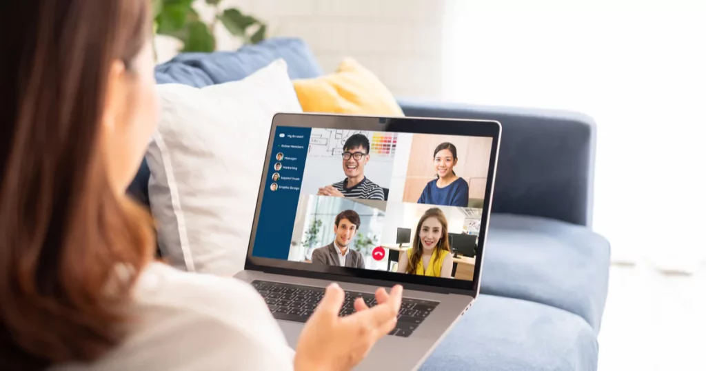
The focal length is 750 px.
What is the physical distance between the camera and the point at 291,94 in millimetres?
1493

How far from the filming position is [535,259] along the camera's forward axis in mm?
1636

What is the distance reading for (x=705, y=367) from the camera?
203 centimetres

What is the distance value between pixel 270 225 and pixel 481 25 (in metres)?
1.88

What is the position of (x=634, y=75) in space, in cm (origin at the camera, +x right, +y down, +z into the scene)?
(100, -39, 268)

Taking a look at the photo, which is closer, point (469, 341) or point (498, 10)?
point (469, 341)

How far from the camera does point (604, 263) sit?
175 centimetres

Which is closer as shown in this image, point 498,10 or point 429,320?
point 429,320

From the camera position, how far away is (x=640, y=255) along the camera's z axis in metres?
2.81

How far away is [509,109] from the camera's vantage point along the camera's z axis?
206cm

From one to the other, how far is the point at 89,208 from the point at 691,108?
2616 millimetres

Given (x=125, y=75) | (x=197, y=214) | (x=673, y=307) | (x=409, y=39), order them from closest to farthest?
(x=125, y=75) < (x=197, y=214) < (x=673, y=307) < (x=409, y=39)

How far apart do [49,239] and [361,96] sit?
4.57 ft

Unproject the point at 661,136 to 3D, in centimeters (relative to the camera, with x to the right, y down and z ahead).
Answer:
(110, -18, 270)

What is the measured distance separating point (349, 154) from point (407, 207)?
12 cm

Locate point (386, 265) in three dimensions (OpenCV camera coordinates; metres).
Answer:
(0.05, 0.11, 1.08)

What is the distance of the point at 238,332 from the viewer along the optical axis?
468 mm

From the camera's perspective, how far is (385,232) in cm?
108

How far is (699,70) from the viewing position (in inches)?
104

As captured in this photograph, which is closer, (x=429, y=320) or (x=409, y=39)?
(x=429, y=320)

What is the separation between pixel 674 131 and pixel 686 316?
0.68 meters

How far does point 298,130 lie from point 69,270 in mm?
753

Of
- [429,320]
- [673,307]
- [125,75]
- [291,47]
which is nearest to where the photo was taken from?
[125,75]
